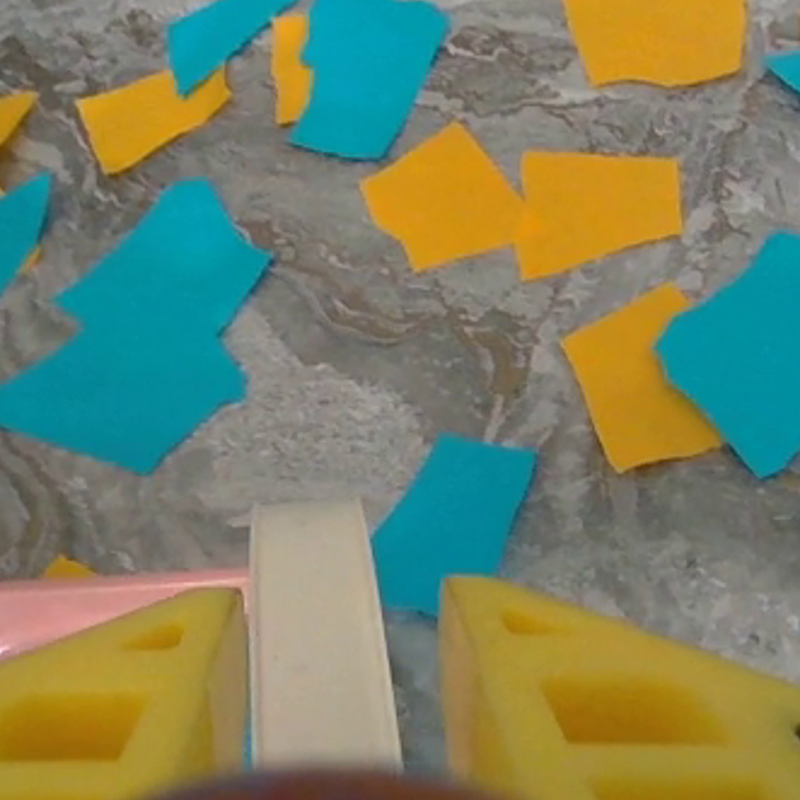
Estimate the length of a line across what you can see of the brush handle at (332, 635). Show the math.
True size ≈ 1.3 cm
Endpoints: (253, 638), (386, 634)
Apparent size = √((386 − 253)² + (638 − 634)²) = 133 px
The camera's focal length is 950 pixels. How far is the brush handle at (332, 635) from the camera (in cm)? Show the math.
Depth = focal length × true size / apparent size = 950 × 1.3 / 133 = 9.3 cm
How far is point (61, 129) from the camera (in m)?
0.408
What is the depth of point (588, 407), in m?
0.273
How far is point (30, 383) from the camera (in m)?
0.334
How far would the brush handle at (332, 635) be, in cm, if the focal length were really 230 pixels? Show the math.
Depth = focal length × true size / apparent size = 230 × 1.3 / 133 = 2.2 cm
